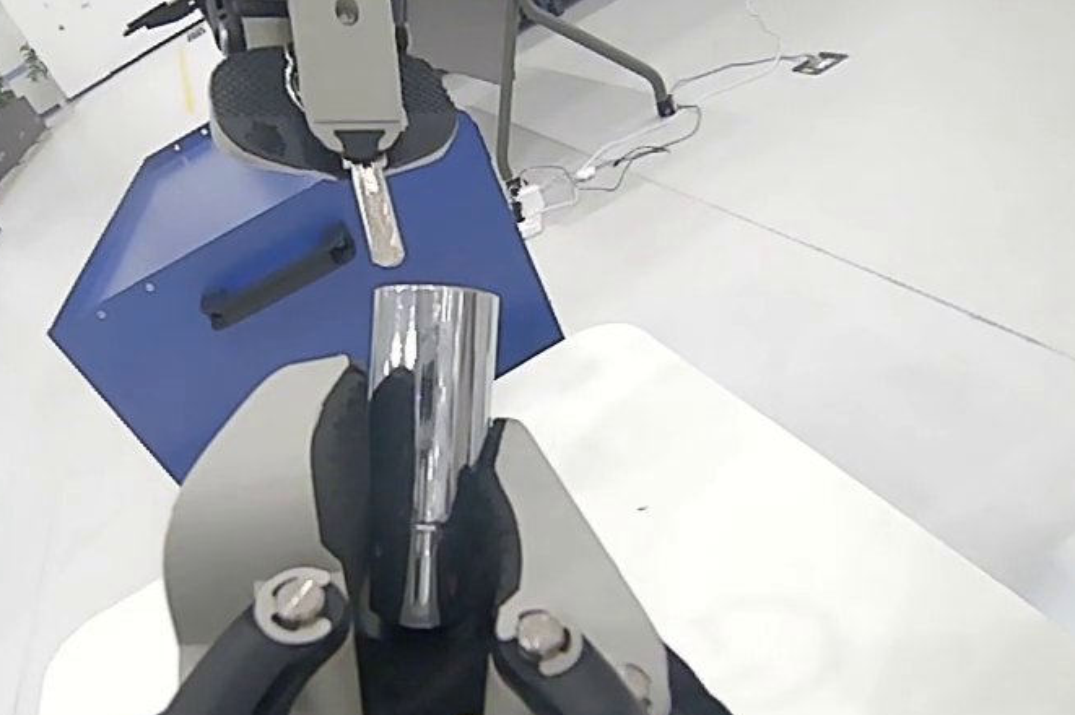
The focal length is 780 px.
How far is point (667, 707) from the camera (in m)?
0.081
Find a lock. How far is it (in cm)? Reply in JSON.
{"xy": [435, 415], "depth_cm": 11.8}
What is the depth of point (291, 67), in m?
0.181
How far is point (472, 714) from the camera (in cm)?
10.5
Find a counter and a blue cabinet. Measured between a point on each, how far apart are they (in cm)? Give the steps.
Counter: at (895, 628), depth ≈ 37.9 cm
Blue cabinet: at (194, 268), depth ≈ 66.3 cm
Offset across the image ≈ 49.3 cm
Depth offset = 66.3 − 37.9 = 28.4 cm
Straight-line distance = √(offset across the image² + depth offset²) = √(49.3² + 28.4²) = 56.9 cm
